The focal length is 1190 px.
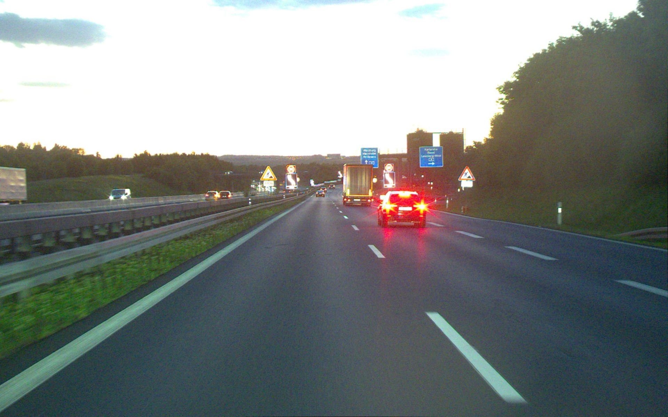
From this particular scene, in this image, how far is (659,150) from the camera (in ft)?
171

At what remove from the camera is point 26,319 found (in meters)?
12.8

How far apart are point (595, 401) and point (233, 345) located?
4086 mm

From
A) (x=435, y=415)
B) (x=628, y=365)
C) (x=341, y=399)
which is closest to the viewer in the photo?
(x=435, y=415)

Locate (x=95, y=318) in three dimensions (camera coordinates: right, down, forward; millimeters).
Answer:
(-2749, 1323, 13884)

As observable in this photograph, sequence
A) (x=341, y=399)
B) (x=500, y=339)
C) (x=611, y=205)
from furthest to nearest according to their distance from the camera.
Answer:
(x=611, y=205) > (x=500, y=339) > (x=341, y=399)

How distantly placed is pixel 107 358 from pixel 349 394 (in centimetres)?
280

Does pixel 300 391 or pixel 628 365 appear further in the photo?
pixel 628 365

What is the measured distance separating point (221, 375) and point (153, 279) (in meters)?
10.0

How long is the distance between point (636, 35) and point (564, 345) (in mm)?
64342

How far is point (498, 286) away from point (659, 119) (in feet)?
123

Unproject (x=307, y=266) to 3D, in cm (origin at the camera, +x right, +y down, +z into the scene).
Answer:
(-48, 120, 2329)

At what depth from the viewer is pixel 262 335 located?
40.4ft

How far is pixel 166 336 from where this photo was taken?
12343mm

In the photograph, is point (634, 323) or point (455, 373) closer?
point (455, 373)

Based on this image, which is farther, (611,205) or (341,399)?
(611,205)

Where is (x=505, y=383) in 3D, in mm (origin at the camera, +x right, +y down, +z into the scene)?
(1357, 1398, 9328)

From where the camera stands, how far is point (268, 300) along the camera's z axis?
53.2ft

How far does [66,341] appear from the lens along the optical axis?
1202cm

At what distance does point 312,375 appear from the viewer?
32.1 feet

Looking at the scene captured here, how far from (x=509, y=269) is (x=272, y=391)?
1408 centimetres

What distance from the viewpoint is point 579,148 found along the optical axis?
228 feet

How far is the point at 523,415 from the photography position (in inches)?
319
